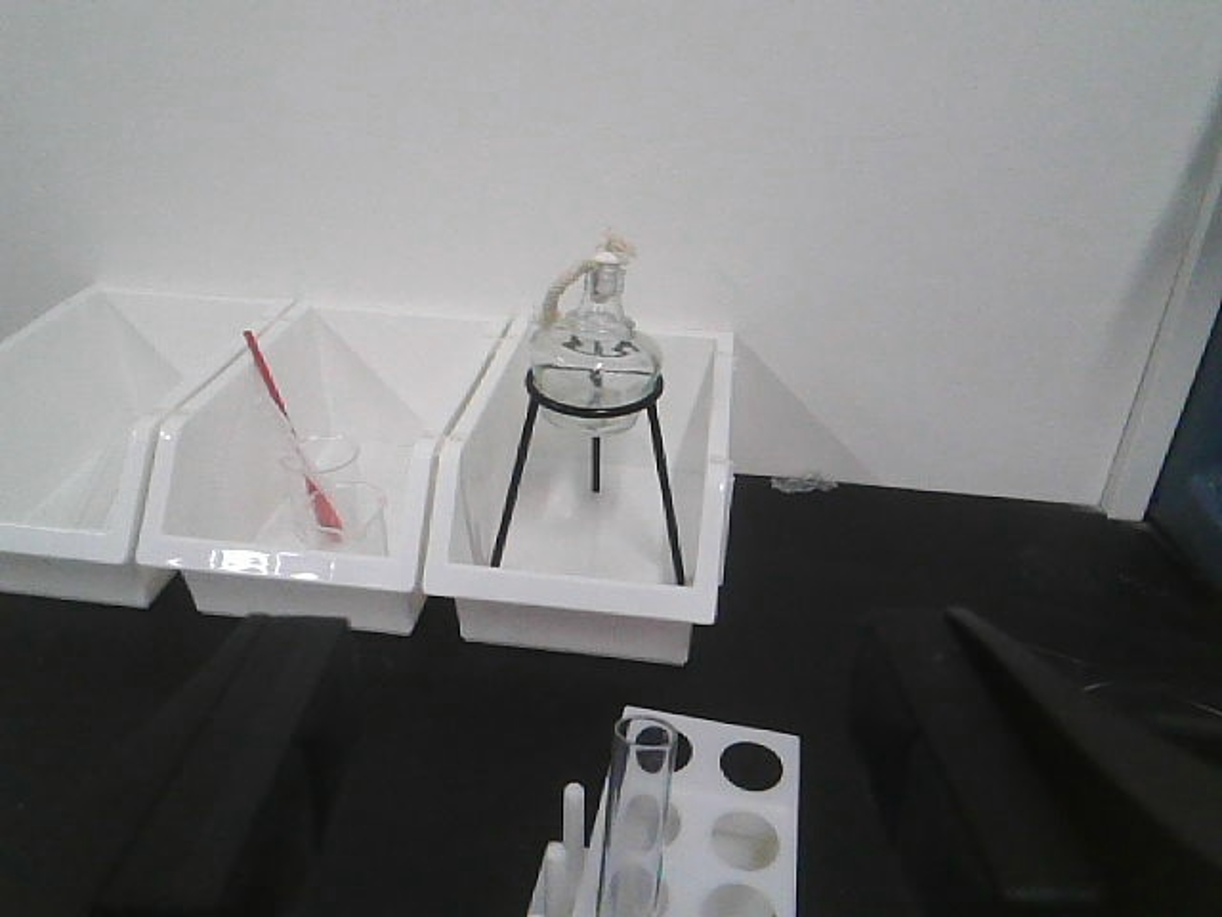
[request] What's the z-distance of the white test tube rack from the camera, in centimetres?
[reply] It's roughly 33.0 centimeters from the lens.
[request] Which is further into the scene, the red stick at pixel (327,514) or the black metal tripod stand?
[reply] The more distant is the red stick.
